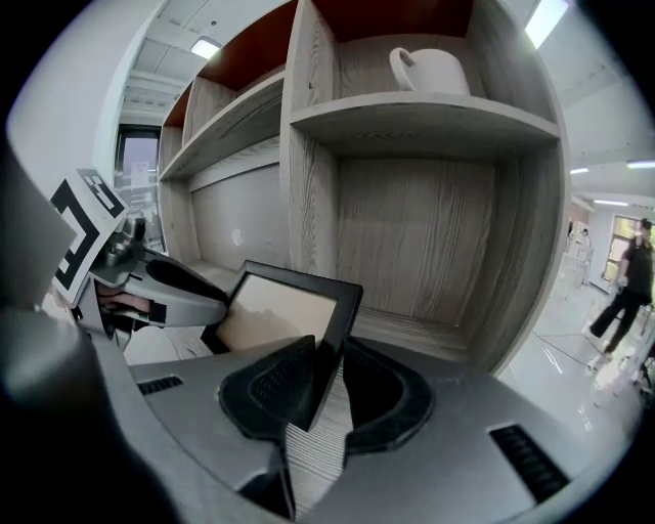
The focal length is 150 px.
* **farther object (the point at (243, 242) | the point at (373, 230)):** the point at (243, 242)
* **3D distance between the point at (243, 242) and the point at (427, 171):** 44.4cm
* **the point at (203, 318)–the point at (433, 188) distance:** 32.2cm
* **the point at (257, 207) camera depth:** 33.8cm
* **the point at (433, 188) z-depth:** 19.0cm
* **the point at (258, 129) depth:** 20.9cm
